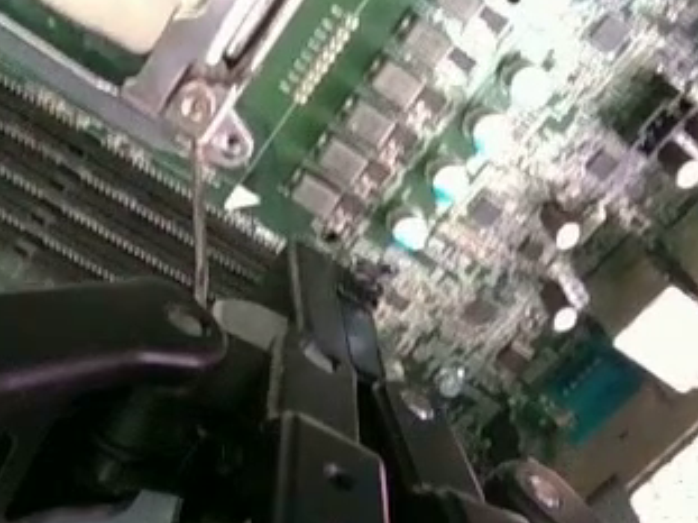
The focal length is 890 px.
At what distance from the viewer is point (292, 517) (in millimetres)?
81

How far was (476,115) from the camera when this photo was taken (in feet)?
0.666

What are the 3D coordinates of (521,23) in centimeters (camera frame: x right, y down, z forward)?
(3.6, -5.0, 20.0)

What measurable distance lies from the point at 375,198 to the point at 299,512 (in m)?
0.139

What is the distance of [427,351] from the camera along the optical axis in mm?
234

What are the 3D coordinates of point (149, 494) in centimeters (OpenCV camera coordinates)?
(-2.5, 2.9, 10.8)

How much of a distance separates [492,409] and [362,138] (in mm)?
86

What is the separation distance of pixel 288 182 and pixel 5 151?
67 millimetres

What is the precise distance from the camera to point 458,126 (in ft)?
0.685

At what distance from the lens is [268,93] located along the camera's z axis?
0.667 feet

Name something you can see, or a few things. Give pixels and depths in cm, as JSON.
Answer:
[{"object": "cpu cover", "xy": [218, 19], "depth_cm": 19.0}, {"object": "thin metal locking lever", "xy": [198, 198], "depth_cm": 21.0}]

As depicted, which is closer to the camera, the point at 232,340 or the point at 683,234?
the point at 232,340

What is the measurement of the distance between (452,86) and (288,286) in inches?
3.18

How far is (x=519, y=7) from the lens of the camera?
0.198 meters

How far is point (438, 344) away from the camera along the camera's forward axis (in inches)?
9.17

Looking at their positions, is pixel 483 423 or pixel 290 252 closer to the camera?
pixel 290 252

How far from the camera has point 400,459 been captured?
112mm

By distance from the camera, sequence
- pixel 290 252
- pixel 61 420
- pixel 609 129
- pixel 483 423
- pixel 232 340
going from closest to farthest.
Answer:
1. pixel 61 420
2. pixel 232 340
3. pixel 290 252
4. pixel 609 129
5. pixel 483 423
